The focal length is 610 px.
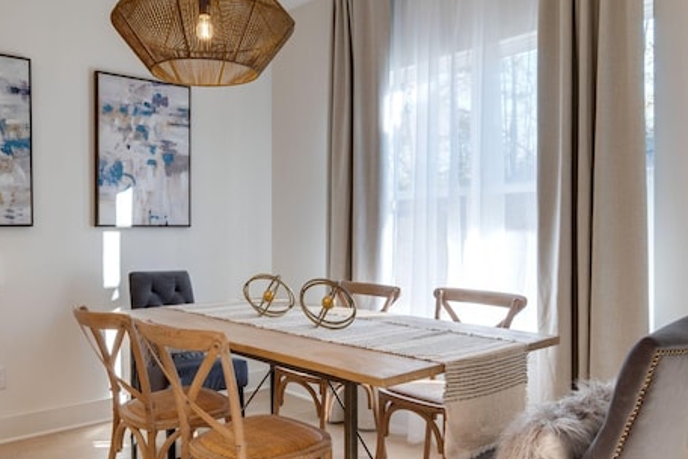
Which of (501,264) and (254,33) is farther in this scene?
(501,264)

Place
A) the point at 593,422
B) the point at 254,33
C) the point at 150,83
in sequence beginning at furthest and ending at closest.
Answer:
1. the point at 150,83
2. the point at 254,33
3. the point at 593,422

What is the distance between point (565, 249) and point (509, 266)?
1.32ft

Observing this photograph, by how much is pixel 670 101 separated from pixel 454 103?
1.05 metres

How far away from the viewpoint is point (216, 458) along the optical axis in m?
1.87

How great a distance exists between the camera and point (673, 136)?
2512 millimetres

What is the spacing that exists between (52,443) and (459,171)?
262cm

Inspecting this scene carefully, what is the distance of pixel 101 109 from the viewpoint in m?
3.59

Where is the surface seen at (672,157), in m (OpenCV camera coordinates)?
(1.28, -0.28, 2.52)

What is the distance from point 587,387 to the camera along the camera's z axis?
1650 mm

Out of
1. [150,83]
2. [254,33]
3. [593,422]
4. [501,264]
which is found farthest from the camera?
[150,83]

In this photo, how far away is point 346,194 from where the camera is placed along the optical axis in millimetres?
3736

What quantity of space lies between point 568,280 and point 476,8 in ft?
4.82

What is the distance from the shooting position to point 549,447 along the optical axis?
138 cm

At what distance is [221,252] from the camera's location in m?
4.25

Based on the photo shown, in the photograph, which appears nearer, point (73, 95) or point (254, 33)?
point (254, 33)

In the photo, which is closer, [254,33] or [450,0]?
[254,33]

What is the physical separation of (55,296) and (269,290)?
4.97 feet

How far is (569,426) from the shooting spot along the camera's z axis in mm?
1428

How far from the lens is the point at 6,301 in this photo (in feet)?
10.7

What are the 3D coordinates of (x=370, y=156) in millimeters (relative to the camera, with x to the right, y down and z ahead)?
(150, -429, 3640)

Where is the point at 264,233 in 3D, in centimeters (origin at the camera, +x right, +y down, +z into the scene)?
(-59, 3, 454)

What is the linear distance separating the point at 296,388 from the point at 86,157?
83.3 inches
